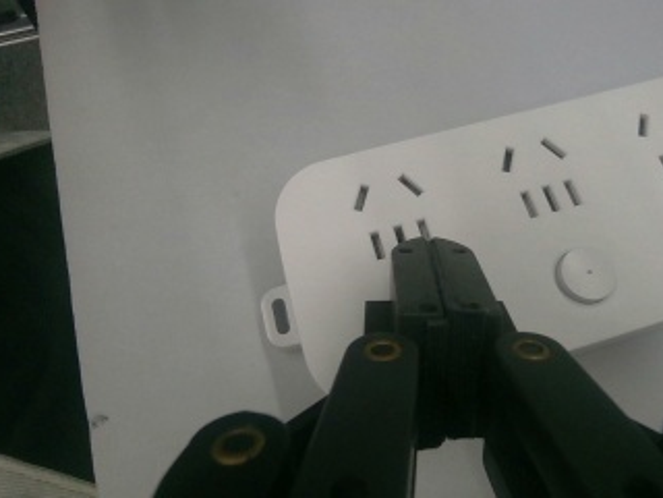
(1) For the button, is its width over 3 cm? True or false?
Solution: False.
